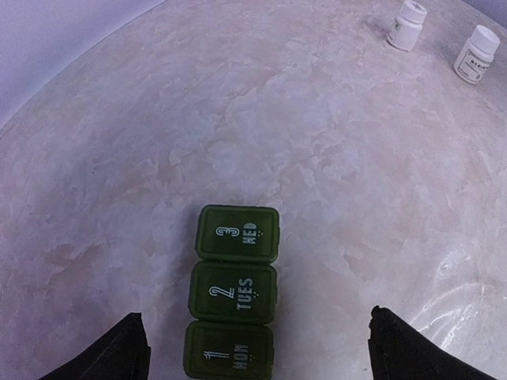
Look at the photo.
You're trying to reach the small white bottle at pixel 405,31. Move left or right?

right

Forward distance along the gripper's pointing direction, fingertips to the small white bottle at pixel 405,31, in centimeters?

20.0 centimetres

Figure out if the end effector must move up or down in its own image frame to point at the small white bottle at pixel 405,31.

up

